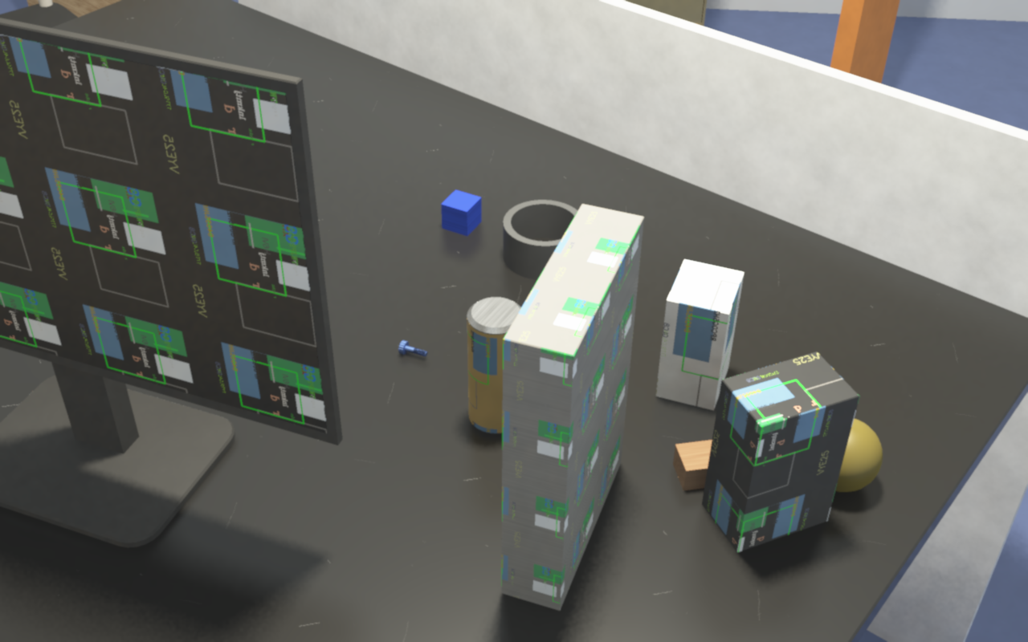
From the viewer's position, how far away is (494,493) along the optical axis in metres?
1.10

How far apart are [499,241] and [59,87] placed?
645mm

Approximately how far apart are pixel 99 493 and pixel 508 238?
0.52 metres

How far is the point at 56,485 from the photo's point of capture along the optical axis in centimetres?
109.4

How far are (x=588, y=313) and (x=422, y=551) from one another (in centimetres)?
31.2

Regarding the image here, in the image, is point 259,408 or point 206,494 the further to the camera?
point 206,494

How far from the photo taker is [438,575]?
1.03 meters

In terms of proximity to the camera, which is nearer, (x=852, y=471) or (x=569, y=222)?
(x=852, y=471)

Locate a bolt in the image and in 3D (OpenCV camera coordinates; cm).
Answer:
(406, 348), at (-11.2, 2.9, 125.0)

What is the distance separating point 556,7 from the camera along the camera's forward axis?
1689mm

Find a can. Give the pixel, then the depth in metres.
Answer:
(487, 360), 1.102 metres

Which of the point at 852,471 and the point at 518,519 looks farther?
the point at 852,471

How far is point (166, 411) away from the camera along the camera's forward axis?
1172 millimetres

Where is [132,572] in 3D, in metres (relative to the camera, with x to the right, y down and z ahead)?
(-0.328, 0.217, 1.029)

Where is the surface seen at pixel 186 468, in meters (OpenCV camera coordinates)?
(-0.304, 0.137, 1.112)

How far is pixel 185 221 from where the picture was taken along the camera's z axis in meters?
0.89

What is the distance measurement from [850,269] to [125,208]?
2.731ft

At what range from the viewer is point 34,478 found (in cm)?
110.0

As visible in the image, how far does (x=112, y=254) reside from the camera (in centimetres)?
94.5
